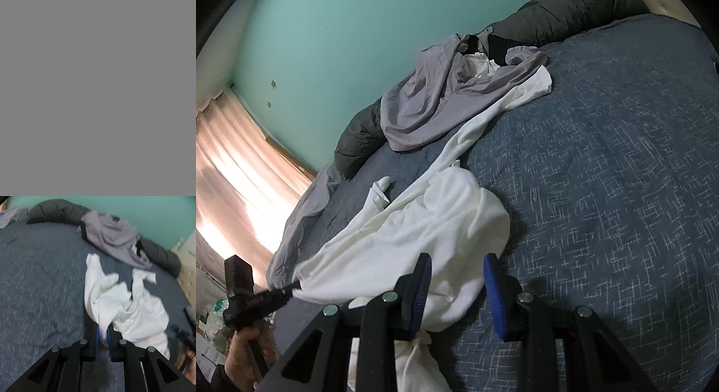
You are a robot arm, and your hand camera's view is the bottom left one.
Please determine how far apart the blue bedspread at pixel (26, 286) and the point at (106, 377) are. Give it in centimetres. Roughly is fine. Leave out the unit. 26
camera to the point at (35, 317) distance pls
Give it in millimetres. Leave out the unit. 145
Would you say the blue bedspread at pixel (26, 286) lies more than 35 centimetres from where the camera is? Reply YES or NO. NO
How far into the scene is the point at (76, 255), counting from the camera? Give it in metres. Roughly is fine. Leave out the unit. 0.31
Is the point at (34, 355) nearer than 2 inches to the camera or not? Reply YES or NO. NO
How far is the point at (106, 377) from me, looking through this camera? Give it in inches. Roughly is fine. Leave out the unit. 5
